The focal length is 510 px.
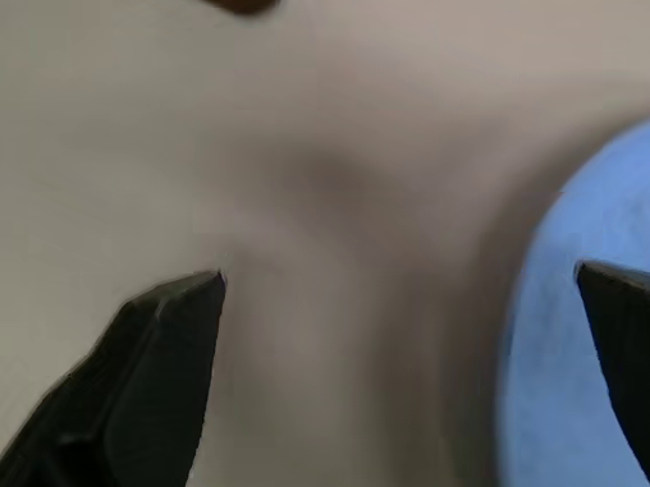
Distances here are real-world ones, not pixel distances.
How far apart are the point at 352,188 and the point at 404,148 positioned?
2.1 cm

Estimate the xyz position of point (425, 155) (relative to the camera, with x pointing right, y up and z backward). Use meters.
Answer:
(0.030, 0.026, -0.149)

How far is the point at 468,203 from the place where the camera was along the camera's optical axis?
0.145 metres

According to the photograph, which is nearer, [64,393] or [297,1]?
[64,393]

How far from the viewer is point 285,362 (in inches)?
4.79

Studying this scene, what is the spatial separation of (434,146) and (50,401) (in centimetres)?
12.1

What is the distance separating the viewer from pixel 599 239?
134 millimetres

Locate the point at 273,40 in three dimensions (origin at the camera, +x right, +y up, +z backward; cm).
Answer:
(-1.6, 6.3, -15.8)

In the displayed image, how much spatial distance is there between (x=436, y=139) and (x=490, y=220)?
29mm

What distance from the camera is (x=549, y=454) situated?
0.367 feet

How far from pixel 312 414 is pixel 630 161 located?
112 millimetres

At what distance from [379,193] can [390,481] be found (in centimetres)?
7.5

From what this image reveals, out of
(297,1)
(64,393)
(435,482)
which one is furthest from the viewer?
(297,1)

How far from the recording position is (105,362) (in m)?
0.066

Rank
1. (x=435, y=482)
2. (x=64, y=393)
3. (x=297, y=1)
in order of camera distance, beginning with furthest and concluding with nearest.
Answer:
(x=297, y=1) → (x=435, y=482) → (x=64, y=393)

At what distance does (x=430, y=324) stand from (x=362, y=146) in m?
0.055

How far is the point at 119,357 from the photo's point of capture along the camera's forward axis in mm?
66

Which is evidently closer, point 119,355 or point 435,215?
point 119,355

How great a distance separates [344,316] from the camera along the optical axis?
0.425 feet

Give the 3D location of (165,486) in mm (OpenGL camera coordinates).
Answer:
(-22, -34, -71)

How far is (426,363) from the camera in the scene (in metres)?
0.127

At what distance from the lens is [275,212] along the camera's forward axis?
13.7 centimetres

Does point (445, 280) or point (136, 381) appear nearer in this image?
point (136, 381)
